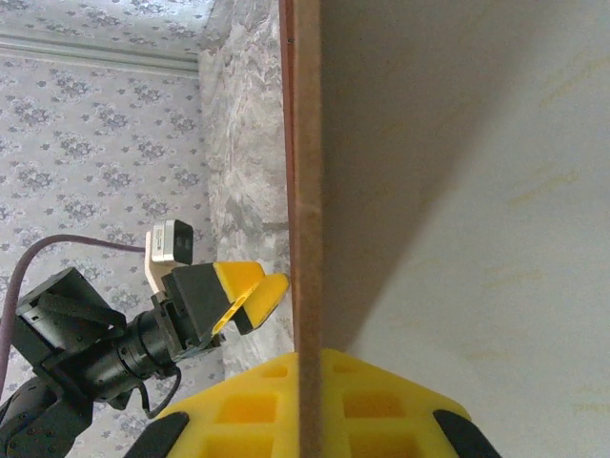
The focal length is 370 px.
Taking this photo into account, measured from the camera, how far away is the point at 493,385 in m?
0.189

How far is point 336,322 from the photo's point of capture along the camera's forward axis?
324 millimetres

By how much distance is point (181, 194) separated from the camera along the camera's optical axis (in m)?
0.753

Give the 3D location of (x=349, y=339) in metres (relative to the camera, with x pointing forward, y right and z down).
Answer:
(0.307, 0.036, 0.091)

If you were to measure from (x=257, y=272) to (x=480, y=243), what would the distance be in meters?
0.172

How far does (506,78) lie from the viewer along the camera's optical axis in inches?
6.74

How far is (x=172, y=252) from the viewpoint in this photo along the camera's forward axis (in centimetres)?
34.6

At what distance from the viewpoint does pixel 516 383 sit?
0.178m

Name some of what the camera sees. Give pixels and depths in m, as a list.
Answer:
- backing board (307,143): 0.053 m

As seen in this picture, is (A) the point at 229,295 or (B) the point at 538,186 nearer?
(B) the point at 538,186

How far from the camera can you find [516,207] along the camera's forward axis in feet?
0.564

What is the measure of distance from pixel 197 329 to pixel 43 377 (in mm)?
154

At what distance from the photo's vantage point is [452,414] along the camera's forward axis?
6.1 cm

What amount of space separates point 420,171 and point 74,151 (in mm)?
678

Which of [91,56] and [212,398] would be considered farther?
[91,56]

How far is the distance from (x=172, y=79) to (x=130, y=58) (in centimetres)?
8.5

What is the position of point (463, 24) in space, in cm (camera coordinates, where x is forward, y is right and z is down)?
(18.9, 8.1, -10.5)

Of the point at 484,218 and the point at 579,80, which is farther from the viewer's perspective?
the point at 484,218
